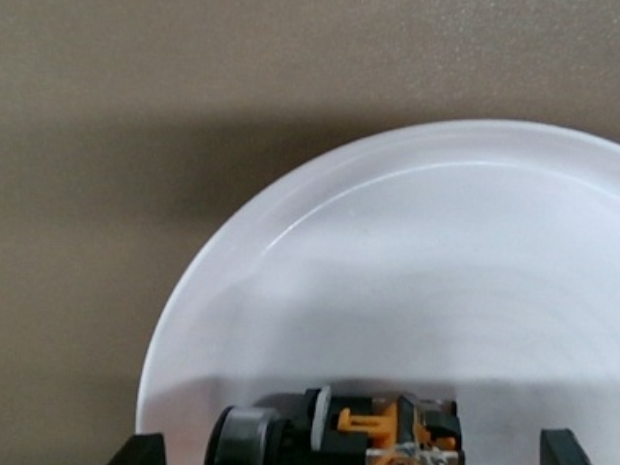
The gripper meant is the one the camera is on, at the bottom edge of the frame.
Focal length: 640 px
How far forward, along the gripper's axis, is the white plate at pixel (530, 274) from the tips of the jaws (centimetres)?
1.5 cm
Based on the hand-eye camera, up or down to aim at the white plate?
[A] down
[B] up
[B]
